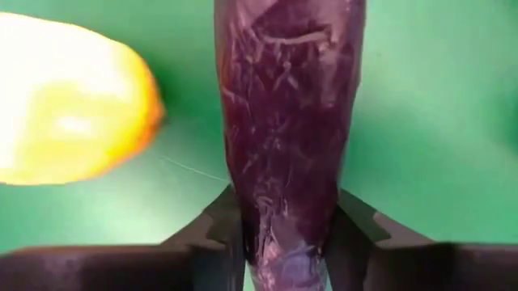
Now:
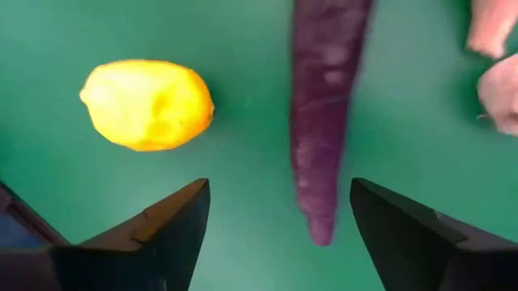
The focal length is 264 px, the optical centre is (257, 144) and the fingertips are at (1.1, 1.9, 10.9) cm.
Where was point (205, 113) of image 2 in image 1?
[143, 122]
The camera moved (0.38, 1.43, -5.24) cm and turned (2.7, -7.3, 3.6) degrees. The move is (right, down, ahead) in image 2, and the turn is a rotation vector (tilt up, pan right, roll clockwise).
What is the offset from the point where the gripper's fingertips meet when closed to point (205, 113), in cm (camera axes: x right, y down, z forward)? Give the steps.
Same point in image 1: (143, 122)
Lens distortion: small
Corrected for the turn = (143, 122) rotated by (-2.7, 7.3, -3.6) degrees = (181, 141)
Disparity in y = 141 - 113 = 28 px
Pixels from centre = 141 - 144 = -3 px
Depth = (focal length × move down - pixels from centre × move ahead) / disparity = (264 × 1.43 - (-3) × (-5.24)) / 28 = (377.52 - 15.72) / 28 = 361.8 / 28 = 12.9 cm
Right of the camera = (x - centre x) × depth / focal length = (205 - 257) × 12.9 / 264 = -2.5 cm
Down from the camera = (y - centre y) × depth / focal length = (113 - 144) × 12.9 / 264 = -1.5 cm
From the fingertips = (right, down, depth) - fingertips = (-2.5, -1.5, 12.9) - (1.1, 1.9, 10.9) = (-3.6, -3.4, 2.0) cm
Between the fingers? no
